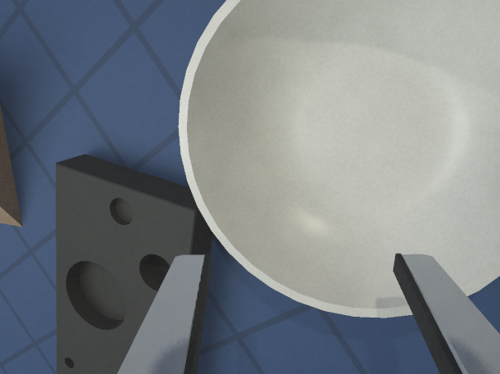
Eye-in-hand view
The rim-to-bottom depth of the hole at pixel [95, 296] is 0.3 inches.
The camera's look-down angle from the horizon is 61 degrees.
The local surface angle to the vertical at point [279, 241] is 37 degrees.
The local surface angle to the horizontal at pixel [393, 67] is 0 degrees.
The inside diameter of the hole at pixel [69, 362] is 0.2 inches.
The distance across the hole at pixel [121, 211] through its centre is 0.4 inches.
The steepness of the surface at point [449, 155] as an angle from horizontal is 25 degrees.
